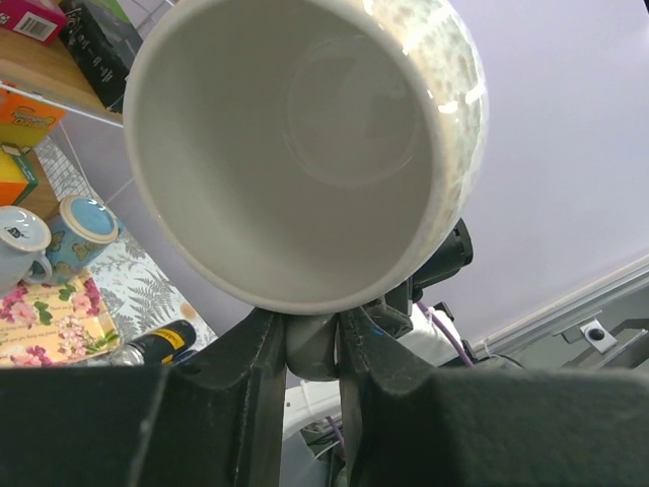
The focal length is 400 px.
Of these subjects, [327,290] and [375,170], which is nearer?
[327,290]

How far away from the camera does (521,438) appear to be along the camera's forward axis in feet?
0.099

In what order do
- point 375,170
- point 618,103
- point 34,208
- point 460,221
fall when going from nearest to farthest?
point 375,170 → point 460,221 → point 34,208 → point 618,103

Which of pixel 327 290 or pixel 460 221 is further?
pixel 460 221

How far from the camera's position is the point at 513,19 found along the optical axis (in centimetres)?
64.4

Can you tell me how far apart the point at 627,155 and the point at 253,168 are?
0.813 metres

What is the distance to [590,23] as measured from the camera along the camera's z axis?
63.8 cm

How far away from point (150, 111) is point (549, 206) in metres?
0.794

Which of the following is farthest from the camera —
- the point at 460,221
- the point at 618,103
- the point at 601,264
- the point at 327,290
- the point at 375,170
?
the point at 601,264

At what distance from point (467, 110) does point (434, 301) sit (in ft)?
2.507

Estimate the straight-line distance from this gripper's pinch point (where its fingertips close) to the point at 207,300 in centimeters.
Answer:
75.2

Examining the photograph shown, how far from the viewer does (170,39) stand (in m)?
0.091

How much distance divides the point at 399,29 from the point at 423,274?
25.3 cm

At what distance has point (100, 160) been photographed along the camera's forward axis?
78.7 cm

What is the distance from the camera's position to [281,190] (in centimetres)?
13.5

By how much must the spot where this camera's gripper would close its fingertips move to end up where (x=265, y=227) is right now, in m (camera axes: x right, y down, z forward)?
(-0.015, -0.024, -0.019)

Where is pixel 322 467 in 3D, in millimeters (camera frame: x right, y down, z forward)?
(15, 494, 888)

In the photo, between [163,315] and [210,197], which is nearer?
[210,197]

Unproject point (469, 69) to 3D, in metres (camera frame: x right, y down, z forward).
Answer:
(0.035, -0.041, 0.091)

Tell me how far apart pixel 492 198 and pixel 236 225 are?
2.340ft

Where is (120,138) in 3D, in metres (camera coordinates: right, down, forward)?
(-0.383, -0.212, 0.771)

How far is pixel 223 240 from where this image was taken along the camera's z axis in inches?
4.81

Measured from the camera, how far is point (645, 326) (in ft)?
2.500

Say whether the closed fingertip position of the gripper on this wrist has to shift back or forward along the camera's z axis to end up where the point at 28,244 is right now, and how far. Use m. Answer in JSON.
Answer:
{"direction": "forward", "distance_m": 0.317}

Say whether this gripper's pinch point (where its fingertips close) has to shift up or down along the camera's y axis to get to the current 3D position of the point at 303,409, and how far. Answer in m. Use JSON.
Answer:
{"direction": "down", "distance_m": 0.210}

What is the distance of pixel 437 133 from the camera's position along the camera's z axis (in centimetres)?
8.5

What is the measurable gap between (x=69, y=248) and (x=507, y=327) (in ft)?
2.614
